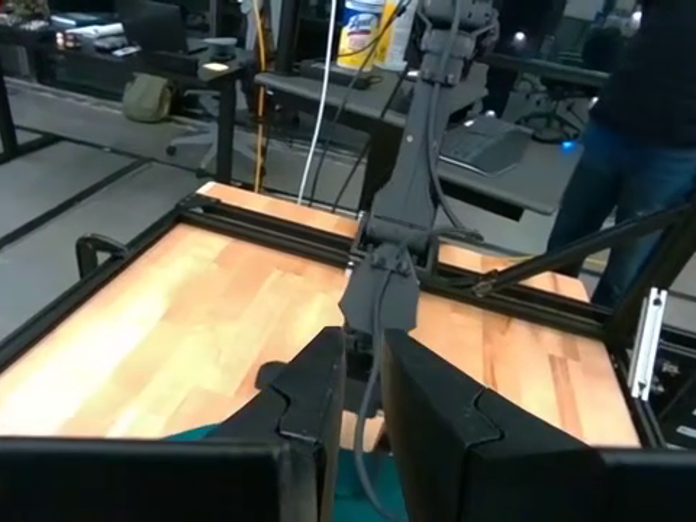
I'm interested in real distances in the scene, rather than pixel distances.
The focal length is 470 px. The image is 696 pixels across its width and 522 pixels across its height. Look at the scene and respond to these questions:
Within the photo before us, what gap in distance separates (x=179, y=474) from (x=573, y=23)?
3997mm

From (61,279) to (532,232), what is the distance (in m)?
2.330

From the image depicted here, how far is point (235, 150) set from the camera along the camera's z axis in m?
2.967

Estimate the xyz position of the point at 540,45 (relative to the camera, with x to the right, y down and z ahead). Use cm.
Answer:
(134.6, -151.6, 339.7)

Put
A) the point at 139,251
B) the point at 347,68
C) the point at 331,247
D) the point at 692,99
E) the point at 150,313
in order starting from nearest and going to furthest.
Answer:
the point at 150,313 < the point at 139,251 < the point at 331,247 < the point at 692,99 < the point at 347,68

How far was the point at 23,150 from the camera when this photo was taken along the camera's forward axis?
107.93 inches

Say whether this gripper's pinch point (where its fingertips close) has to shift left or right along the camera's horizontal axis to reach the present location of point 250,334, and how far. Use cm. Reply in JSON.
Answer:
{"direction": "left", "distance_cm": 13.1}

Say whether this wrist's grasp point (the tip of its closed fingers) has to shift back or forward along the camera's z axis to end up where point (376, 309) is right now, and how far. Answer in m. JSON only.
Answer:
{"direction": "forward", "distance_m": 0.279}

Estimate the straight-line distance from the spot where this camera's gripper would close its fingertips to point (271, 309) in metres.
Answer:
0.561

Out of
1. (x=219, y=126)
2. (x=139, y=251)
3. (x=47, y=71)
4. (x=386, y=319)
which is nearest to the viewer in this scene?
(x=386, y=319)

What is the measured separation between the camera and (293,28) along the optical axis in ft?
3.860

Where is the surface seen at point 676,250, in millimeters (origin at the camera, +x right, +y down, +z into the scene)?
(426, -14, 636)

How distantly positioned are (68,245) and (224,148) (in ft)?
2.787

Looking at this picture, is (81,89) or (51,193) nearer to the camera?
(51,193)

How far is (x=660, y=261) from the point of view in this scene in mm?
651

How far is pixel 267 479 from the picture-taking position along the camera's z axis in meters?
0.035

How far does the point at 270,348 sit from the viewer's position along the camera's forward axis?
59.1 cm

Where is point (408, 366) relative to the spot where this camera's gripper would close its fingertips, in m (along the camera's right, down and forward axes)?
(0.008, -0.001, -0.026)

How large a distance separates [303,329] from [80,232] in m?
1.955

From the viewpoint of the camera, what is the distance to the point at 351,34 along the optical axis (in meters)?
1.325

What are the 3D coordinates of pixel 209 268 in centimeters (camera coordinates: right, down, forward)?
(-21.3, 1.2, 70.7)

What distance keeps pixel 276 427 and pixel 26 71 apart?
4706 mm

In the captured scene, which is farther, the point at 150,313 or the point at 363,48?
the point at 363,48

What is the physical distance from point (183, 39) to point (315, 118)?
122.3 centimetres

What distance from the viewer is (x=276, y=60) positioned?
1.221m

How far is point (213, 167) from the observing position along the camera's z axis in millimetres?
2959

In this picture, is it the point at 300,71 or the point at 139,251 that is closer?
the point at 139,251
